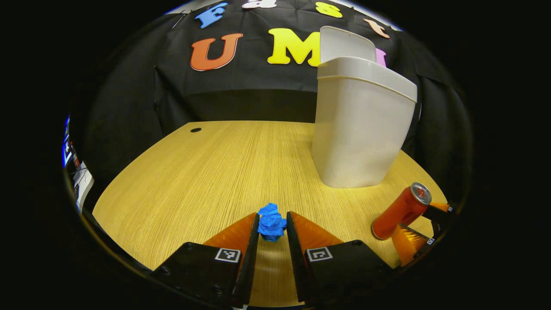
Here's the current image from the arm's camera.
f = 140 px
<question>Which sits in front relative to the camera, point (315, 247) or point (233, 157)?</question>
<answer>Point (315, 247).</answer>
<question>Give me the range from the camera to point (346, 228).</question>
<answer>About 16.0 cm.</answer>
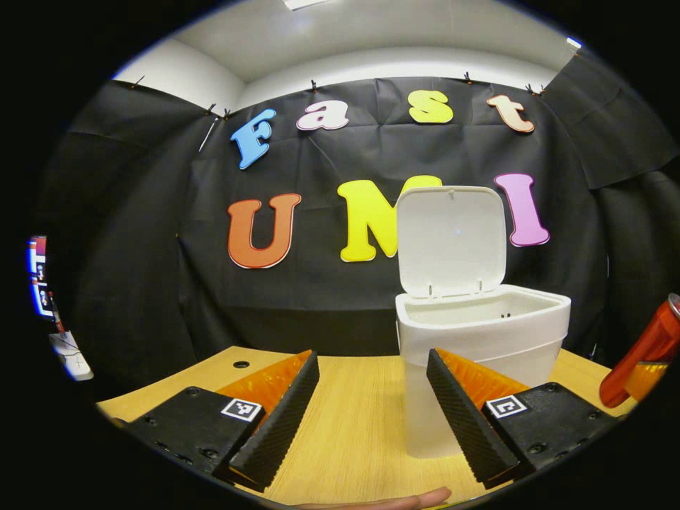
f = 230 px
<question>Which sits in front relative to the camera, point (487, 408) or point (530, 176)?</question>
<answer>Point (487, 408).</answer>
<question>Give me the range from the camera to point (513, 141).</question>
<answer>About 57.3 cm.</answer>
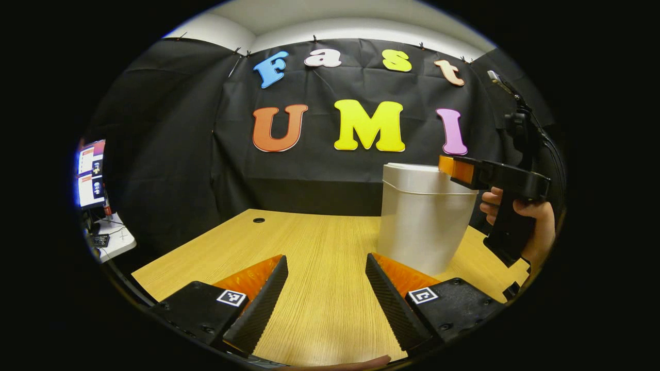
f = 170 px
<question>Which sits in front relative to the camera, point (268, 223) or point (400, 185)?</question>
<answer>Point (400, 185).</answer>
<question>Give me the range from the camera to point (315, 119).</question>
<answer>About 68.6 cm.</answer>
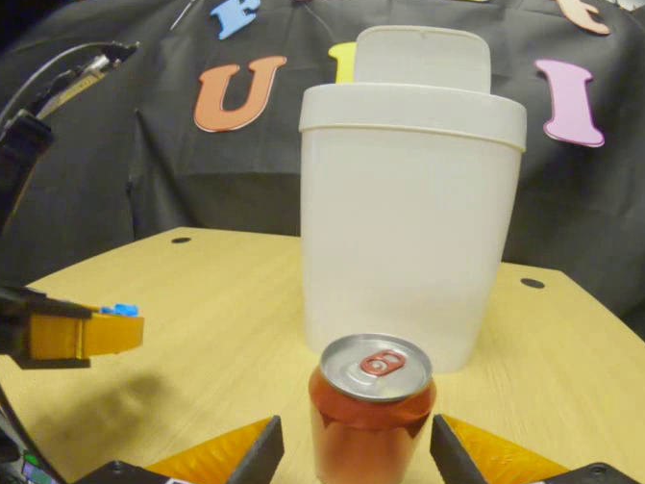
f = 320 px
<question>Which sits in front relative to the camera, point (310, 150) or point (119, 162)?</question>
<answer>Point (310, 150).</answer>
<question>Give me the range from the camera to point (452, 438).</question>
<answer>About 9.8 cm.</answer>
